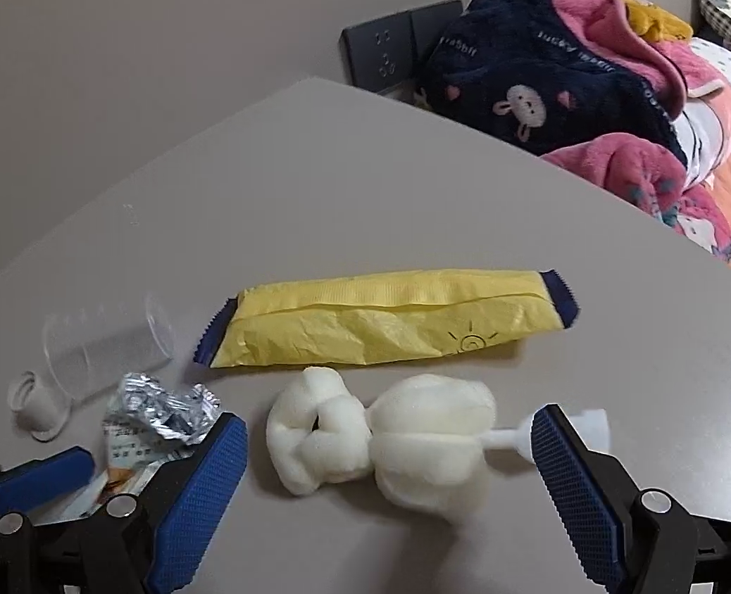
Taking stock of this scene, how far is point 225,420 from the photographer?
109 millimetres

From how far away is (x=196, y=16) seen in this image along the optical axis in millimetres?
293

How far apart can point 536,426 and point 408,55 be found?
454mm

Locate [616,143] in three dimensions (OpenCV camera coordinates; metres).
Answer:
(0.194, -0.121, 0.281)

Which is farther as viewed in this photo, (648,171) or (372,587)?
(648,171)

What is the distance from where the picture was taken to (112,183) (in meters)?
0.332

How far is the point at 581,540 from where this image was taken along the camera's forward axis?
75mm

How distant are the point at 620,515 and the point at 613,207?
0.186 m

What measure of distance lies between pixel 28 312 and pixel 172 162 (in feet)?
0.559

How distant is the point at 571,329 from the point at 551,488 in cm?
8.4

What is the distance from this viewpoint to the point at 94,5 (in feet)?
0.757

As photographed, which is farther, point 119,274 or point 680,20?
point 680,20

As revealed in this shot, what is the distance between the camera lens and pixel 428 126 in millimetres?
287

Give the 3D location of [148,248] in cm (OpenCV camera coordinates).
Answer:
(-14.0, -3.2, 25.4)

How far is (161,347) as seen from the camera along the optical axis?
0.187m

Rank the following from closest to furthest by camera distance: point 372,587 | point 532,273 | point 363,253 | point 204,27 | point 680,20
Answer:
point 372,587 < point 532,273 < point 363,253 < point 204,27 < point 680,20

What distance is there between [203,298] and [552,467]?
0.181 metres

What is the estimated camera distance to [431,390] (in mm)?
130

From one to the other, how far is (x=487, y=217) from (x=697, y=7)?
159.8 cm

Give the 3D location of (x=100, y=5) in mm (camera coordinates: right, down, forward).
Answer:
(-213, -228, 234)

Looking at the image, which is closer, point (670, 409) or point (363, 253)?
point (670, 409)

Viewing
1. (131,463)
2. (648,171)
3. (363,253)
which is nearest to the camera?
(131,463)

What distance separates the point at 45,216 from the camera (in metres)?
0.302
